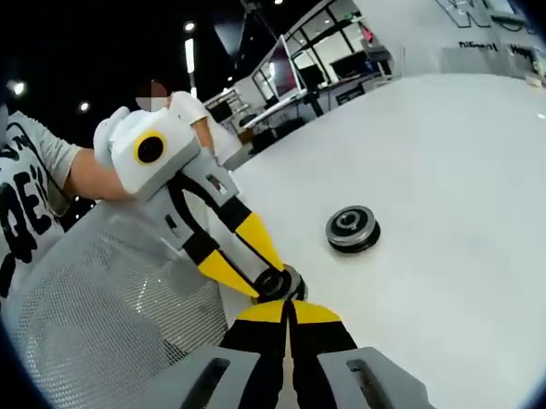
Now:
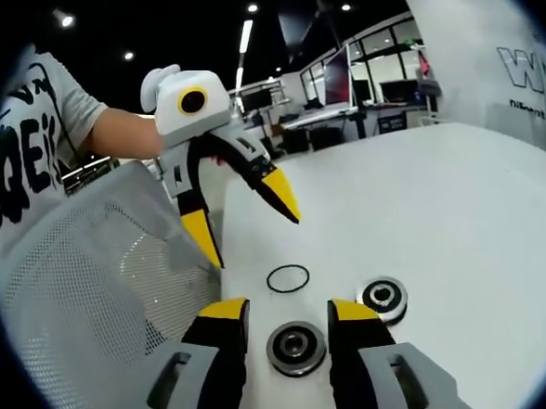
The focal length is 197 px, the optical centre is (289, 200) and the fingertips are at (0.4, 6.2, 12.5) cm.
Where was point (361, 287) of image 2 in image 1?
[328, 220]
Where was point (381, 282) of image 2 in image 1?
[347, 211]
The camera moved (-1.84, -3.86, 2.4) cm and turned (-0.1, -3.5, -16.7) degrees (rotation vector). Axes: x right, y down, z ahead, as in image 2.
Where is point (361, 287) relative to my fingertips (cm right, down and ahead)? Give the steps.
Same point in image 1: (328, 220)
Lens distortion: too large to triangulate
Depth by eye ≈ 13.7 cm
Right of the camera ≈ 5.7 cm
Down from the camera ≈ 6.8 cm
Offset = (right, down, depth) - fingertips = (5.7, 6.8, 13.7) - (0.4, 6.2, 12.5) = (5.3, 0.6, 1.2) cm
Would the fingertips close on that exact spot? no
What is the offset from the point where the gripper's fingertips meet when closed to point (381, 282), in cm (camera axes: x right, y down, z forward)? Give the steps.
Same point in image 1: (347, 211)
Lens distortion: too large to triangulate
Depth by eye ≈ 13.1 cm
Right of the camera ≈ 7.1 cm
Down from the camera ≈ 6.3 cm
Offset = (right, down, depth) - fingertips = (7.1, 6.3, 13.1) - (0.4, 6.2, 12.5) = (6.7, 0.1, 0.6) cm
Would the fingertips close on that exact spot? no
